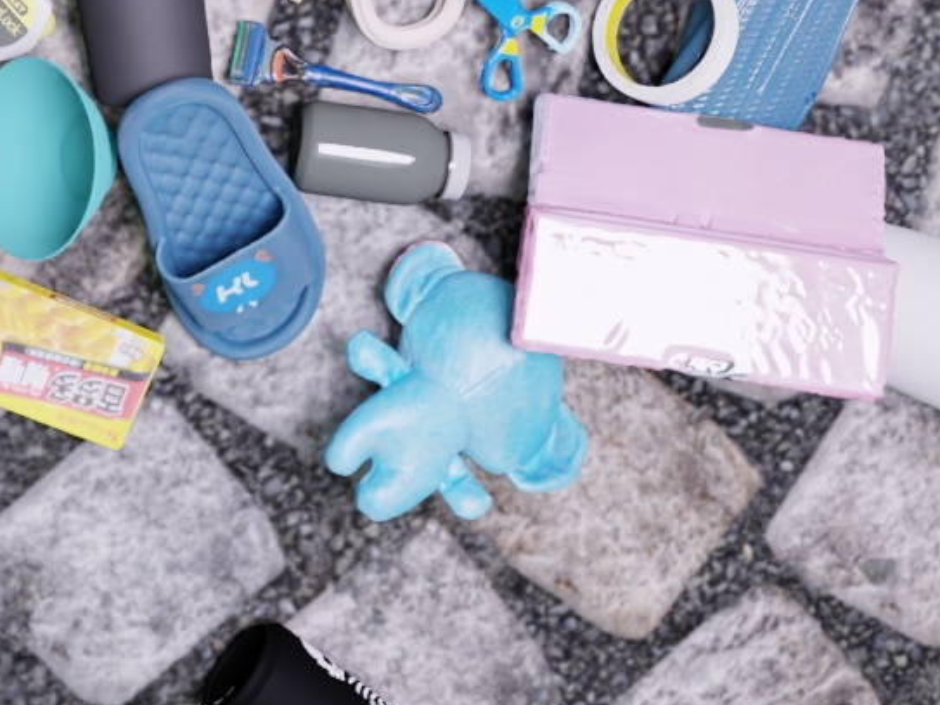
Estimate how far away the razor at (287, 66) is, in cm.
101.3
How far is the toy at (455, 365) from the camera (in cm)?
101.0
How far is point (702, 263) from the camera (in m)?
0.956
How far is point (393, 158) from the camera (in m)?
0.973
